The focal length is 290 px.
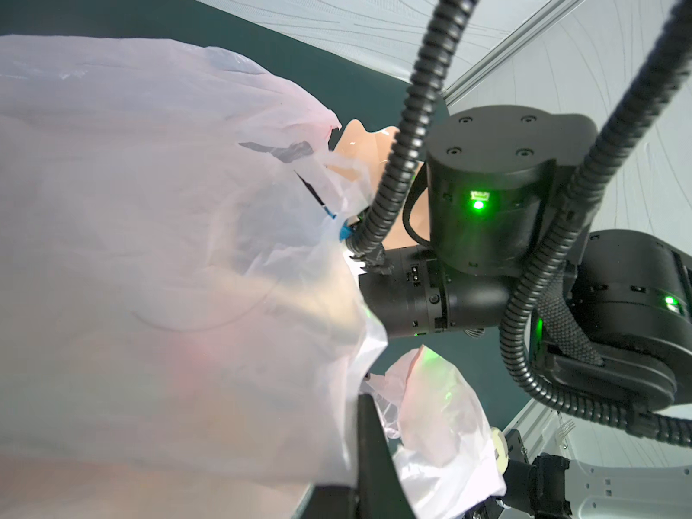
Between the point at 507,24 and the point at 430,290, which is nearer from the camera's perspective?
the point at 430,290

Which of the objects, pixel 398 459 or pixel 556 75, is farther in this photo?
pixel 556 75

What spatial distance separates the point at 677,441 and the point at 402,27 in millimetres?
645

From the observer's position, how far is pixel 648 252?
142 millimetres

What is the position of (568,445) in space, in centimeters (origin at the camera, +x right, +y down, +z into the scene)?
(50.1, 39.1, 64.0)

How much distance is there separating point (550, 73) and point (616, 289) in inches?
26.85

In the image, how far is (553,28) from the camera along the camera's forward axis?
0.584m

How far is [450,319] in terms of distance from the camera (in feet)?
0.538

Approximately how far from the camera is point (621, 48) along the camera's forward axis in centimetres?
51.1

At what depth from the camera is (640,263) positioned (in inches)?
5.50

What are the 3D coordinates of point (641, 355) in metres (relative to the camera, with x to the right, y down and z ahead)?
(0.135, 0.041, 0.128)

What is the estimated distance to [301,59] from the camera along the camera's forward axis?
0.477 metres

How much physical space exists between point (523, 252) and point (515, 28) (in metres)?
0.748

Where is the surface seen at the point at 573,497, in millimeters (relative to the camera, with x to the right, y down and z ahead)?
(300, 293, 374)

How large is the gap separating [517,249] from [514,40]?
0.744 meters

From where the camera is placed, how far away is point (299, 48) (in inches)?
19.04

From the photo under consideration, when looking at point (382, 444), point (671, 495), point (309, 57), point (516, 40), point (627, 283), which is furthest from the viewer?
point (516, 40)

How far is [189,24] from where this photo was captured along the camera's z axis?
0.378m

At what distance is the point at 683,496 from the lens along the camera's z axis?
293mm

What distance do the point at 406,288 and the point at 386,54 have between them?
60.2cm

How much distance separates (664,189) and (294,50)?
687 mm

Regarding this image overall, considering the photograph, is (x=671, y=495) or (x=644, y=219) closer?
(x=671, y=495)

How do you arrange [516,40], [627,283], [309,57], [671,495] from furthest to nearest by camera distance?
[516,40] → [309,57] → [671,495] → [627,283]
